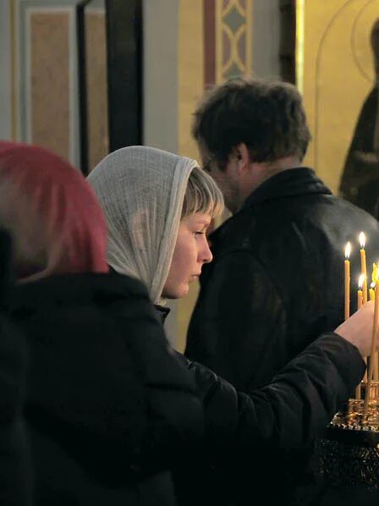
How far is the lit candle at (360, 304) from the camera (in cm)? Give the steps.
Opposite edges: (363, 273), (360, 399)
True size ≈ 22.1 cm
Size in pixels = √((363 - 360)² + (399 - 273)²) = 126 px
Focal length ≈ 2060 px
Depth = focal length × true size / size in pixels = 2060 × 22.1 / 126 = 361.3 cm
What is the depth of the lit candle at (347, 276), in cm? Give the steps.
Opposite edges: (347, 242), (346, 320)
True size ≈ 13.7 cm
Size in pixels = √((347 - 346)² + (320 - 242)²) = 78 px
Depth = focal length × true size / size in pixels = 2060 × 13.7 / 78 = 361.8 cm
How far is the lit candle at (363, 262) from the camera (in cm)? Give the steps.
Opposite edges: (361, 232), (364, 301)
True size ≈ 12.0 cm
Size in pixels = √((364 - 361)² + (301 - 232)²) = 69 px
Depth = focal length × true size / size in pixels = 2060 × 12.0 / 69 = 358.3 cm
